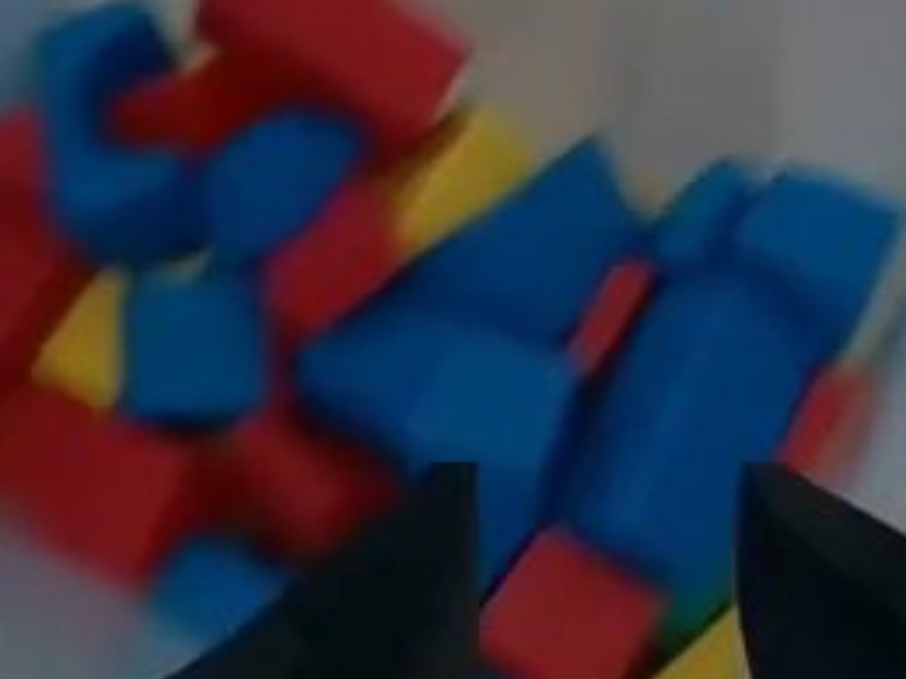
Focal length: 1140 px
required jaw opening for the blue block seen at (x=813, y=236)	1.3 in.
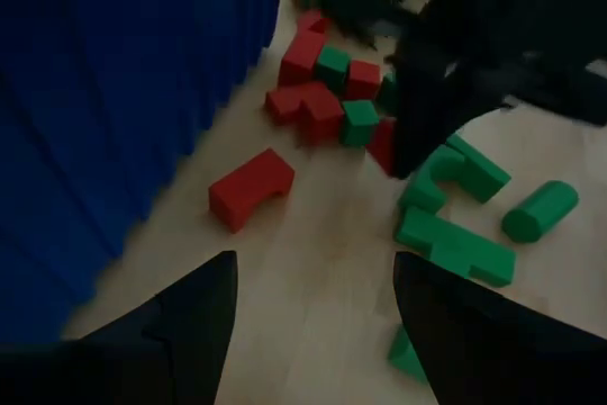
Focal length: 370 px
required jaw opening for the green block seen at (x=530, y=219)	1.1 in.
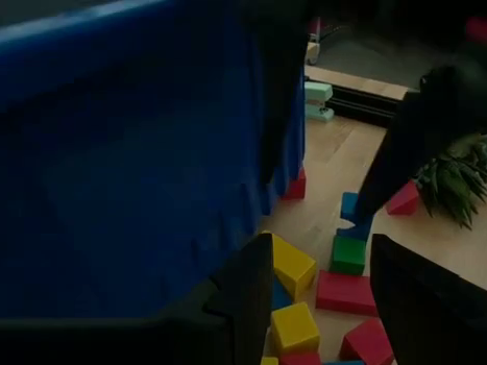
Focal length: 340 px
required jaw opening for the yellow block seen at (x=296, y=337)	1.2 in.
